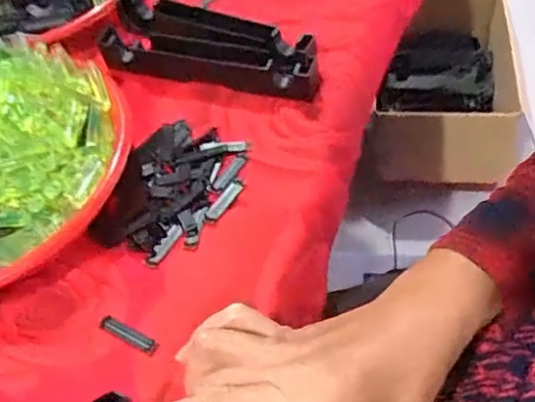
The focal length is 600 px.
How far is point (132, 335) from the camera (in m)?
0.396
